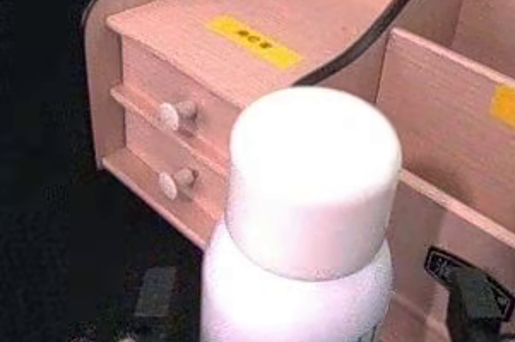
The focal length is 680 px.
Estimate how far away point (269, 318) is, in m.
0.138
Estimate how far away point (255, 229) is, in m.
0.133
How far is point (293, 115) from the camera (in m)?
0.137
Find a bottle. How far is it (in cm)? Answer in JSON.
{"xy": [296, 259], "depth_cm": 13.2}
